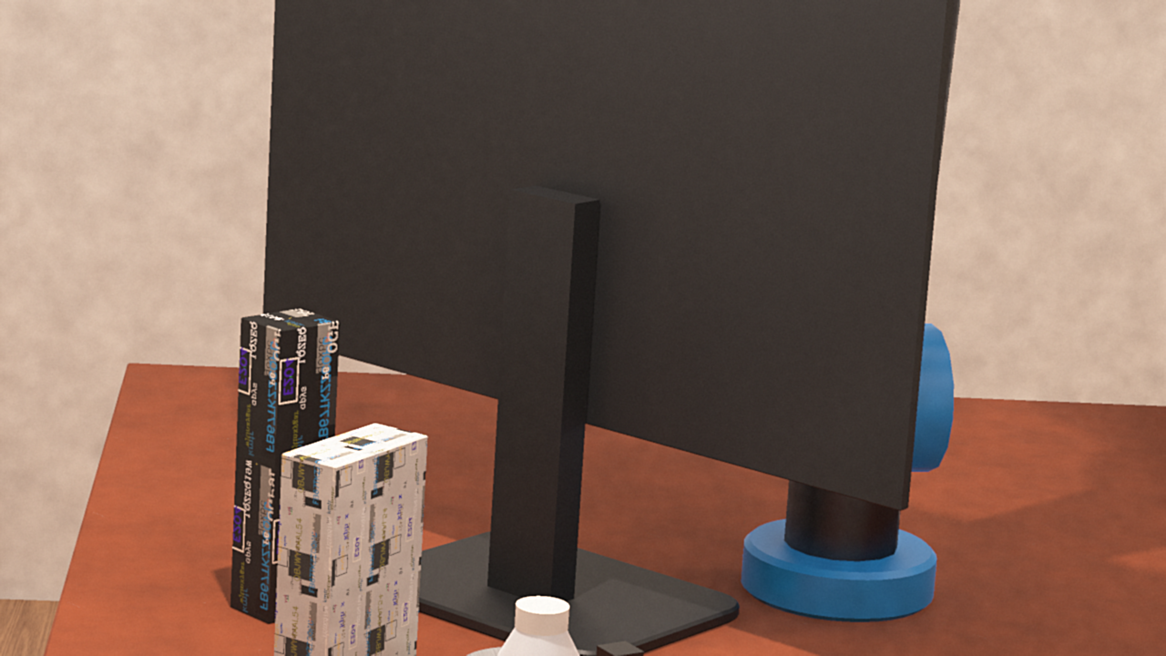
Prompt: From where this photo was taken, how far away is the monitor at [618, 250]?
Response: That's 1.95 m.

Prompt: Report the point-to-point distance between the box at [271, 427] and the monitor at [618, 250].
Response: Straight line: 0.25 m.

Prompt: What's the depth to the box at [271, 427]?
Response: The camera is 1.93 m from the box at [271, 427].

Prompt: Would the spot at [665, 454] be farther from the viewpoint than the spot at [559, 617]?
Response: Yes

Prompt: Work out how far the spot at [332, 510] is from the camera's viewpoint.
Response: It's 1.71 m away.

Prompt: From where the camera sits, does the spot at [521, 151] lie nearer than the spot at [1112, 6]?
Response: Yes

Prompt: Give me the depth of the spot at [25, 242].
Response: Roughly 4.09 m.

